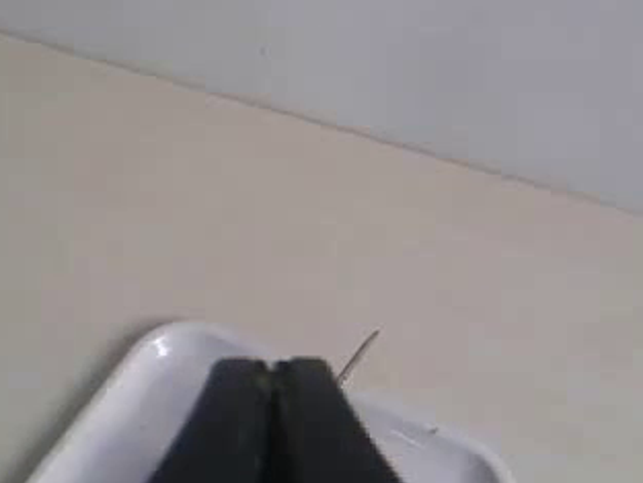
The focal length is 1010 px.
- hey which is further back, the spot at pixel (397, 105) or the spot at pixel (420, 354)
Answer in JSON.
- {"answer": "spot at pixel (397, 105)"}
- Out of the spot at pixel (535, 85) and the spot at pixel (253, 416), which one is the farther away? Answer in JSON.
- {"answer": "spot at pixel (535, 85)"}
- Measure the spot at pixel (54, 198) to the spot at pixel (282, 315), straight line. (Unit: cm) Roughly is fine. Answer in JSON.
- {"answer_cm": 16}
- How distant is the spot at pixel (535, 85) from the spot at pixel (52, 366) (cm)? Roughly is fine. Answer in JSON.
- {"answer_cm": 29}
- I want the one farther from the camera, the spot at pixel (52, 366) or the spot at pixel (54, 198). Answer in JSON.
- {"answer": "spot at pixel (54, 198)"}
